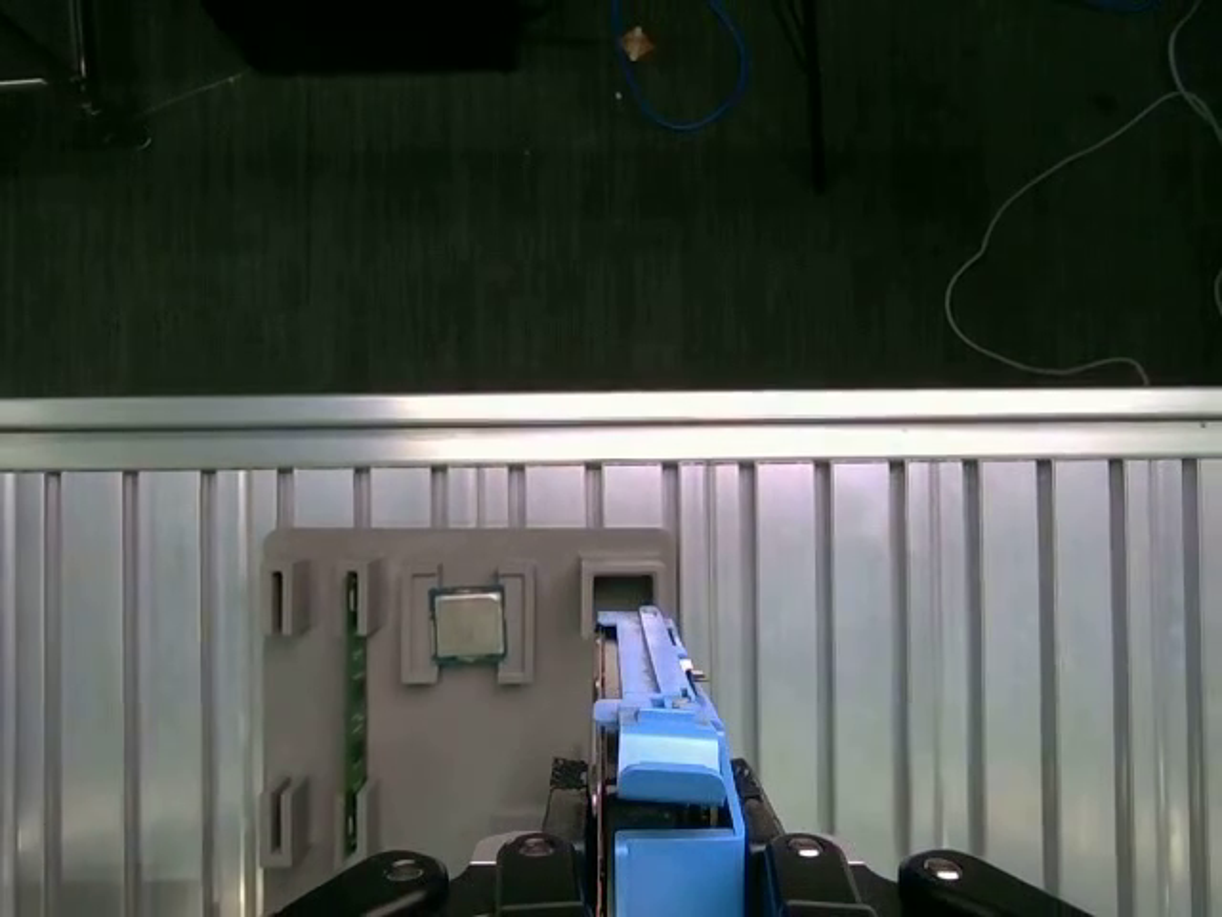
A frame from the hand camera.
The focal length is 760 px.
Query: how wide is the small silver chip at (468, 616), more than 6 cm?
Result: nope
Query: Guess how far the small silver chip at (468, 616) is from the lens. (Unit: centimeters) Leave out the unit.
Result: 36.8
